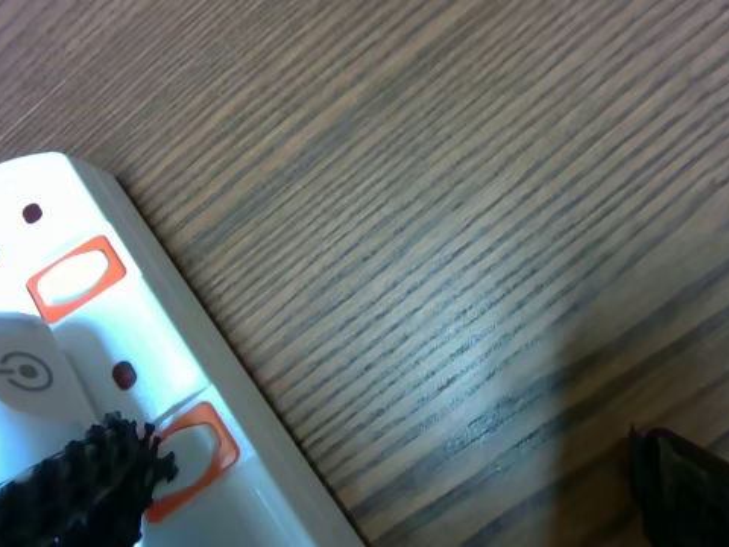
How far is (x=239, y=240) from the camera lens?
143 mm

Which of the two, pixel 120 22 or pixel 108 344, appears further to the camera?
pixel 120 22

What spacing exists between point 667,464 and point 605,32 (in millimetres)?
101

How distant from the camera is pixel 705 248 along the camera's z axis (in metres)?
0.101

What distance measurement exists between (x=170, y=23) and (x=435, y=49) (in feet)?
0.310

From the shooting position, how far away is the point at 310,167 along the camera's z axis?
140mm

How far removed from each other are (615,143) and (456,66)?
1.83 inches

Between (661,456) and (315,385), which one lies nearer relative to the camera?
(661,456)

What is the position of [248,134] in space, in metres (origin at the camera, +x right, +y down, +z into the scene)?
(-0.034, -0.041, 0.149)

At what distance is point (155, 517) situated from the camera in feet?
0.349

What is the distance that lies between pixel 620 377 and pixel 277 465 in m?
0.077

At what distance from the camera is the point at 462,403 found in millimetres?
113

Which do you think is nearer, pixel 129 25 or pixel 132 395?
pixel 132 395

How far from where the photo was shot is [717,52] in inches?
4.25

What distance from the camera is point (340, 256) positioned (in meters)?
0.131

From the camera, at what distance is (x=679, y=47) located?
0.111 m

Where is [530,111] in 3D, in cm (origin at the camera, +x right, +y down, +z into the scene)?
(4.2, -4.1, 12.1)

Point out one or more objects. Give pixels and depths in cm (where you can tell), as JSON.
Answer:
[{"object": "orange-rimmed switch", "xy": [181, 447], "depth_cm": 11.0}, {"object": "socket", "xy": [72, 365]}]
